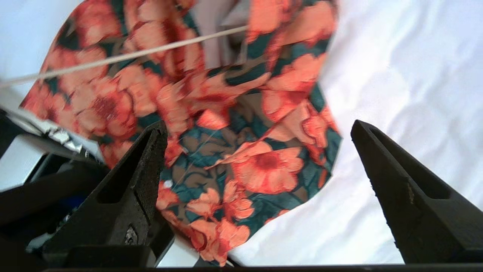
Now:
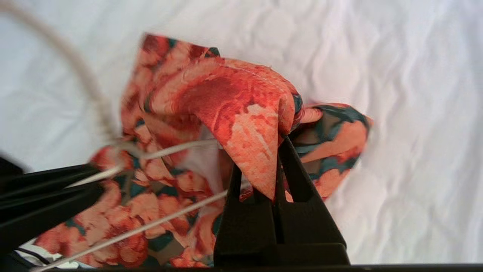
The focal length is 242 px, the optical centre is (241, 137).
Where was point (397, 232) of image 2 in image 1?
[406, 141]
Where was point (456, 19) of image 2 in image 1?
out of view
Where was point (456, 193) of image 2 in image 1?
out of view
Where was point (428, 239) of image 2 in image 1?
[439, 153]
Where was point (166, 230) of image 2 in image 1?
[157, 108]
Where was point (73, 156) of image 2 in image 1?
[52, 15]
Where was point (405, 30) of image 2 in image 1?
out of view
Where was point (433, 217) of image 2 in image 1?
[452, 131]
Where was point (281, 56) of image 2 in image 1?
out of view
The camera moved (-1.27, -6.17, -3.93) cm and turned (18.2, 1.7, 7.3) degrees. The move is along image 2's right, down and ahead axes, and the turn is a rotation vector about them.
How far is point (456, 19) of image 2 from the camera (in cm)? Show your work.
In image 1: out of view, so can't triangulate
Estimated depth ≈ 35.9 cm
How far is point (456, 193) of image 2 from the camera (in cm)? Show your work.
In image 1: out of view, so can't triangulate
Estimated depth ≈ 34.0 cm
